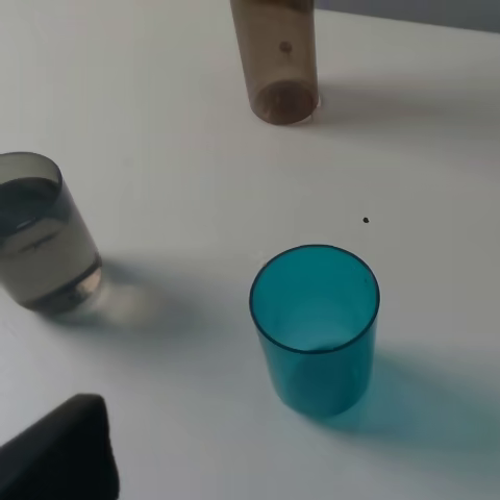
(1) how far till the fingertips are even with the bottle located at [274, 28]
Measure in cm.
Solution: 43.2
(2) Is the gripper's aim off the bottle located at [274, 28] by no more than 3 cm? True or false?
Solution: False.
